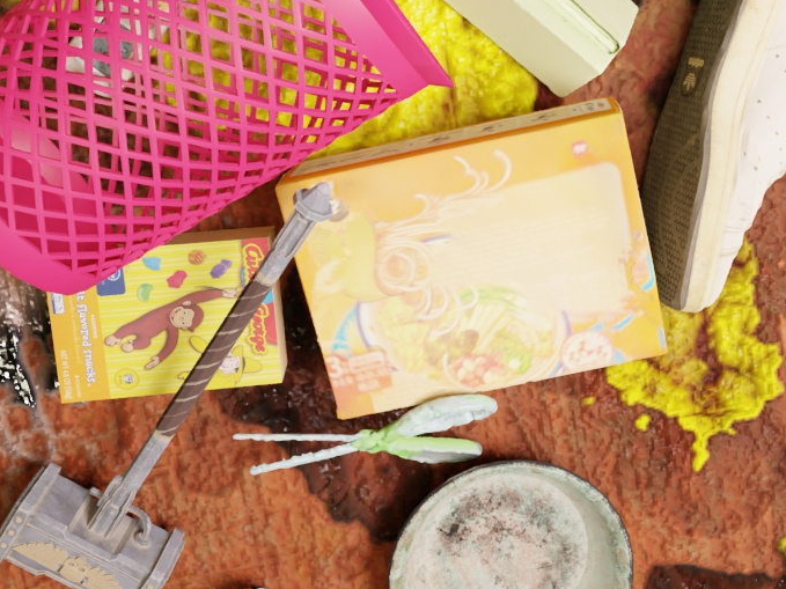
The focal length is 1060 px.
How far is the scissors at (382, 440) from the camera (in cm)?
63.0
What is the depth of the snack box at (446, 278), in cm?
62.3
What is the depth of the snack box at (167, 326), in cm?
63.7
